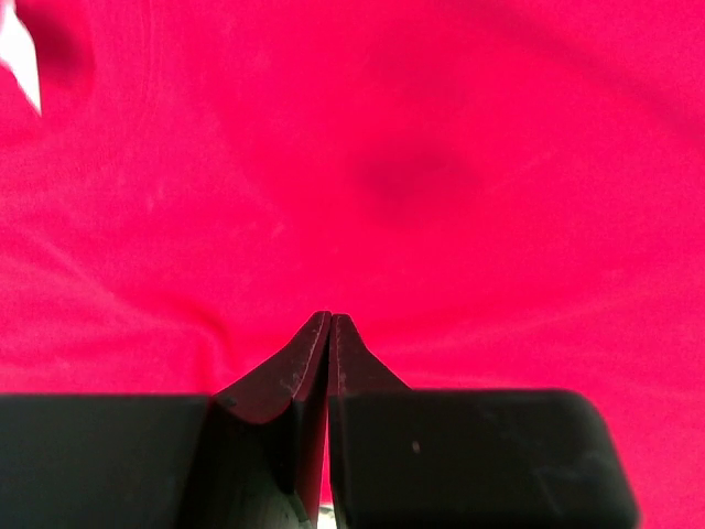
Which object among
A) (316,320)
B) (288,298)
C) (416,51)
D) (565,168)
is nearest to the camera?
(316,320)

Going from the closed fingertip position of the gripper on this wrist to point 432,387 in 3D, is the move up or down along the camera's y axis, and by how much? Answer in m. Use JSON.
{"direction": "down", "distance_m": 0.056}

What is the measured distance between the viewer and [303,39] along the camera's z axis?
0.17 meters

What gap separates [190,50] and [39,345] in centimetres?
19.5

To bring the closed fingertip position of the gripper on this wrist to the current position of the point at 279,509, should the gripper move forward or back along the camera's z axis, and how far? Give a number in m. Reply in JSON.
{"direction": "back", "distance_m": 0.087}

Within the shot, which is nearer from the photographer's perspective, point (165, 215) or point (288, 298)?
point (165, 215)

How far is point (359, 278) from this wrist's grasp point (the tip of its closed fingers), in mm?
79

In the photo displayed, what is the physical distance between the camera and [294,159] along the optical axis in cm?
19.4

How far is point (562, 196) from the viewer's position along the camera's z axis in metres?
0.20

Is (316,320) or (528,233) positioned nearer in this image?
(316,320)

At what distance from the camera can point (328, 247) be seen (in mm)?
216

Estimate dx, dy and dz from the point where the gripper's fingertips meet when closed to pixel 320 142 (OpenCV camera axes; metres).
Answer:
(-0.007, -0.074, 0.041)

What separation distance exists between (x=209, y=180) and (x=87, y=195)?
6.0 cm

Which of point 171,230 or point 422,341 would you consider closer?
point 171,230

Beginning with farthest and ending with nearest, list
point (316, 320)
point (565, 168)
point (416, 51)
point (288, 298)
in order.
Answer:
point (288, 298)
point (565, 168)
point (416, 51)
point (316, 320)

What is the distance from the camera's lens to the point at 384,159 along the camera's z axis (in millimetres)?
193

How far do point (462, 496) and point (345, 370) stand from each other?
0.207ft

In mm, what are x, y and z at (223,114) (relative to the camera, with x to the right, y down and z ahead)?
(-53, -67, 183)

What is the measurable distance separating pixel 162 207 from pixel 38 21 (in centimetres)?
8.4

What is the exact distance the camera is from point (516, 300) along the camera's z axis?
0.773 feet

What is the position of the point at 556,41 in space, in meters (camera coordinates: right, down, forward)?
(0.082, -0.091, 0.167)

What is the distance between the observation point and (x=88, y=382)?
0.874 ft

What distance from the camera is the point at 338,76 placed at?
0.576ft

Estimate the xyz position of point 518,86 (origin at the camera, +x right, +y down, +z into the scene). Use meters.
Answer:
(0.070, -0.076, 0.176)

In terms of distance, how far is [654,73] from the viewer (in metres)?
0.17

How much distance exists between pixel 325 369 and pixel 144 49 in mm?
151

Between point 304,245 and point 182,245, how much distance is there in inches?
2.41
